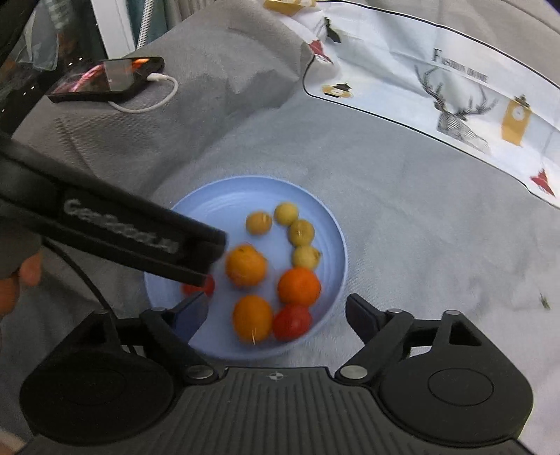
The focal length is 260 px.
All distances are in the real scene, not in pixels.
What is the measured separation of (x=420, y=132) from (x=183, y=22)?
1.355 ft

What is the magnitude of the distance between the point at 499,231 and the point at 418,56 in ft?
1.18

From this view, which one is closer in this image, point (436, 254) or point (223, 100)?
point (436, 254)

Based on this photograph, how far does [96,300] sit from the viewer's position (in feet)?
0.69

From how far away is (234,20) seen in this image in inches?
10.62

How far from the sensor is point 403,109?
0.41 metres

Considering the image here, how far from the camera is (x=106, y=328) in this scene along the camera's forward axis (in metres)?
0.07

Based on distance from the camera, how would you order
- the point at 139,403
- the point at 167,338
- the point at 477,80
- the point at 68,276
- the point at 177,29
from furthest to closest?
the point at 477,80 > the point at 177,29 > the point at 68,276 > the point at 167,338 > the point at 139,403

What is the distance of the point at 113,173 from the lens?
0.668 ft

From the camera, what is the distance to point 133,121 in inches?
7.83

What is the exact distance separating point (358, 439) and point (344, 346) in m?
0.19

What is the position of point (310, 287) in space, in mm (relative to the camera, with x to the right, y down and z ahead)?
(28, 45, 218)

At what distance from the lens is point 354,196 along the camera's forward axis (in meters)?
0.30

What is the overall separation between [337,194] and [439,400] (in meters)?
0.28

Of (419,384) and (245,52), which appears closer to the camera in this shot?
(419,384)

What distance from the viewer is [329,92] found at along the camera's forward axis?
0.45 m

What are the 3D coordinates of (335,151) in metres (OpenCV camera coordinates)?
(0.080, -0.116, 0.347)

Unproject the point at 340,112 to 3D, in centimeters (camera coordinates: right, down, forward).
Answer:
(10.7, -21.2, 40.9)

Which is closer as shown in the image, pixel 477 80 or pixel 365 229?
pixel 365 229

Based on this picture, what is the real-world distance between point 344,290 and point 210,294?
0.414 ft

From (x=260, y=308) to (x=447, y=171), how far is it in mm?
336

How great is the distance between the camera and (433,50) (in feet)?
1.12

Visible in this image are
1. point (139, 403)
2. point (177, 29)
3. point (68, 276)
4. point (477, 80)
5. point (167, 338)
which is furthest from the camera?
point (477, 80)
